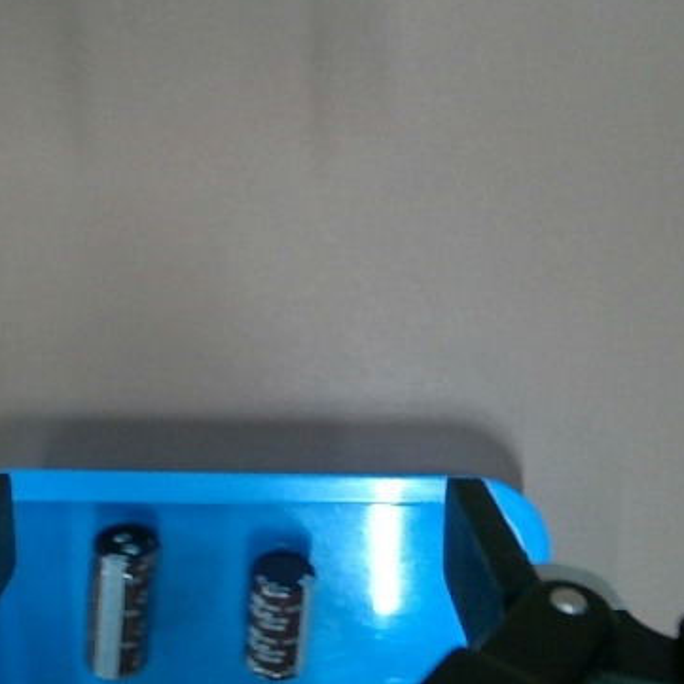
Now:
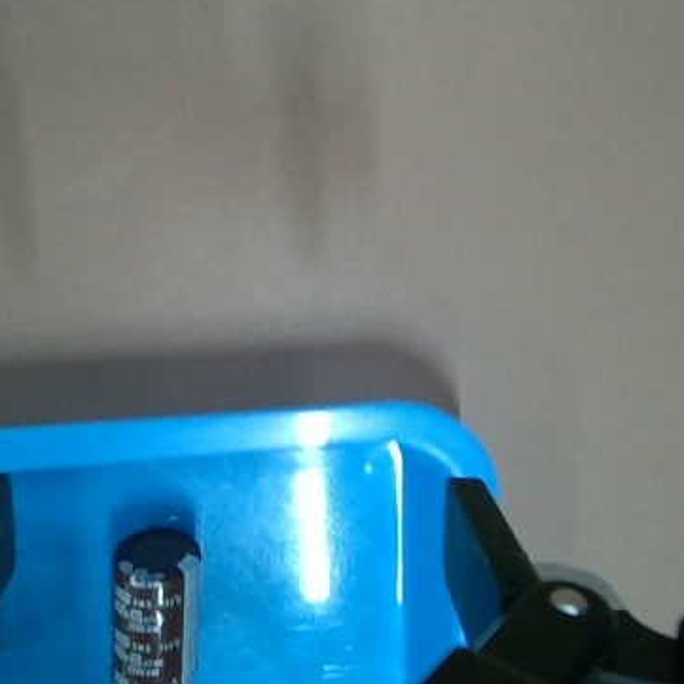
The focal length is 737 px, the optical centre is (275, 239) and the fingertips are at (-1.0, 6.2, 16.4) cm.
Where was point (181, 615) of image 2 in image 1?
[299, 619]
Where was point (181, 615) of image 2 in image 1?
[299, 619]
